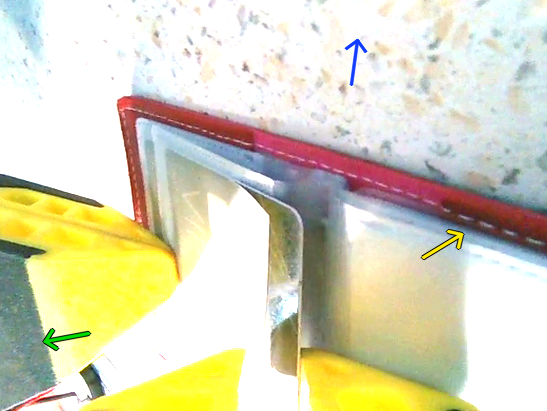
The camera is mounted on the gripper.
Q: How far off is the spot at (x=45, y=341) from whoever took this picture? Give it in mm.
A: Approximately 98 mm.
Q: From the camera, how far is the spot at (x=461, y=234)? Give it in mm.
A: Approximately 60 mm.
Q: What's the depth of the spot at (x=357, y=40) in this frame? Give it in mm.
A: Approximately 66 mm.
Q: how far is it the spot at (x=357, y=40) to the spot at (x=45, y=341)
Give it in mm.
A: Approximately 97 mm.
